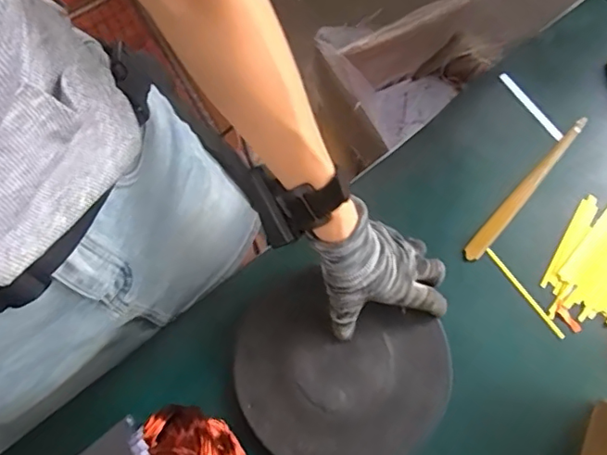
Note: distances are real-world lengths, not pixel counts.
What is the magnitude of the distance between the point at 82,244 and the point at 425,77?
1.022 m

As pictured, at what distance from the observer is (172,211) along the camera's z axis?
1.712ft

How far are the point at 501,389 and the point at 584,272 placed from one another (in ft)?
0.467

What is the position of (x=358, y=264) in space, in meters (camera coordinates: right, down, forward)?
(0.044, 0.029, 0.437)

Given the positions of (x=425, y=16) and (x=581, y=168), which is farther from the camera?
(x=425, y=16)

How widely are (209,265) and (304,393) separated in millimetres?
200

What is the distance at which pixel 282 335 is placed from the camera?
0.514 metres

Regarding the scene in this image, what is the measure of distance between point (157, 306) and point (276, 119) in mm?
286

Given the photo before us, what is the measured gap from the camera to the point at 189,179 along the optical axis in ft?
1.773

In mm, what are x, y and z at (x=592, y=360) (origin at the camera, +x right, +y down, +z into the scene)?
(274, 126, 514)

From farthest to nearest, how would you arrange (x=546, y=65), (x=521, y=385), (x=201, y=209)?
(x=546, y=65)
(x=201, y=209)
(x=521, y=385)

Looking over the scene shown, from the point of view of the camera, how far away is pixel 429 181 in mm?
572

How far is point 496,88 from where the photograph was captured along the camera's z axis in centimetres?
62.0

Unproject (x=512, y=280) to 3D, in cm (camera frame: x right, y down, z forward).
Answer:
(20.9, 5.3, 54.4)

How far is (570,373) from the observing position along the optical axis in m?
0.511

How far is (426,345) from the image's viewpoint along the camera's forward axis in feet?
1.662

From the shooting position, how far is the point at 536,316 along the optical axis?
0.532 meters

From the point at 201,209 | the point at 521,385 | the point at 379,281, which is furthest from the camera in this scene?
the point at 201,209

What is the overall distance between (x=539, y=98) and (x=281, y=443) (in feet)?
1.498

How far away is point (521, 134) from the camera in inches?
23.27

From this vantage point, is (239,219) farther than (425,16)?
No

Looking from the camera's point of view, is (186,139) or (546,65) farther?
(546,65)

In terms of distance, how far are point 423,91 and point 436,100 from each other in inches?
1.46
